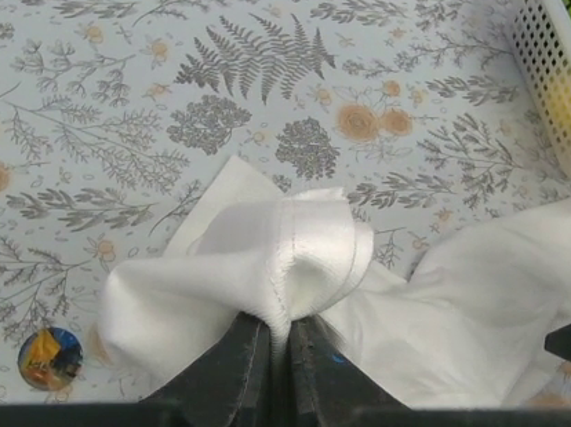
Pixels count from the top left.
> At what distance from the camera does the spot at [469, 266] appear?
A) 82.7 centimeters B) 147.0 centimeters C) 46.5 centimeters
C
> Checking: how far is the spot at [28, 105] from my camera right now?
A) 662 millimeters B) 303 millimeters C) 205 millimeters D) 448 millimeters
D
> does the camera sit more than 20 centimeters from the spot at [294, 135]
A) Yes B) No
A
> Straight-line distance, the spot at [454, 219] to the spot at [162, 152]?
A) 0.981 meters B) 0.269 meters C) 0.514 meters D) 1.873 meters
B
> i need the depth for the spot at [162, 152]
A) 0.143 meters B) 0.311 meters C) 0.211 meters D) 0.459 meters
D
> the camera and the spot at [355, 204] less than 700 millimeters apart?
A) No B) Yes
B
